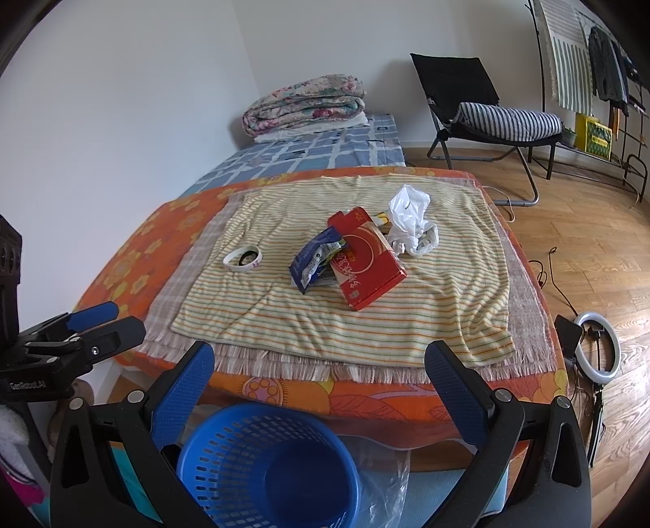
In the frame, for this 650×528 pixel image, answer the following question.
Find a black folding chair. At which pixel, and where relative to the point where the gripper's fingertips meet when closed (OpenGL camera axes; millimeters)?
(459, 83), offset (877, 1212, -923)

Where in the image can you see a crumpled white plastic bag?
(410, 223)

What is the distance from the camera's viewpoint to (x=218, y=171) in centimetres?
113.2

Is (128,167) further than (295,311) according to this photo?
Yes

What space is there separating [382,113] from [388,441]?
1.919 metres

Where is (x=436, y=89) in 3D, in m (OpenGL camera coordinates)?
(0.711, 1.097, -1.100)

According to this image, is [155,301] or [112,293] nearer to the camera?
[155,301]

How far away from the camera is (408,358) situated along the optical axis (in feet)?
0.829

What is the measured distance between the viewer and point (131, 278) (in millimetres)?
529

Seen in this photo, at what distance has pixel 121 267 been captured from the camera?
60.1cm

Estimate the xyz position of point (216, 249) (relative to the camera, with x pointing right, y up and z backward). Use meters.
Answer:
(-0.211, 0.043, -0.484)

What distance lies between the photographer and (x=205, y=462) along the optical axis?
0.894 feet

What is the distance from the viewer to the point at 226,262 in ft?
1.434

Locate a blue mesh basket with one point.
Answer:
(268, 467)

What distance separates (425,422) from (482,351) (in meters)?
0.102

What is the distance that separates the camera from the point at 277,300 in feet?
1.141

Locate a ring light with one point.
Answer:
(597, 345)

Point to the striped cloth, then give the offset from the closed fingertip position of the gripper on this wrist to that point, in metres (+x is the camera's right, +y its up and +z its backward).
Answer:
(427, 317), offset (0.130, -0.020, -0.152)

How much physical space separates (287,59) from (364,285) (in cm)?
196.0

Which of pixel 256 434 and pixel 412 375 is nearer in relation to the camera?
pixel 412 375

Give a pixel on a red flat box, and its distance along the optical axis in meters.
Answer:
(366, 263), 0.309 meters

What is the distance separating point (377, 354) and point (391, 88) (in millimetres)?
1853

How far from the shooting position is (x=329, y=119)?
124.1cm
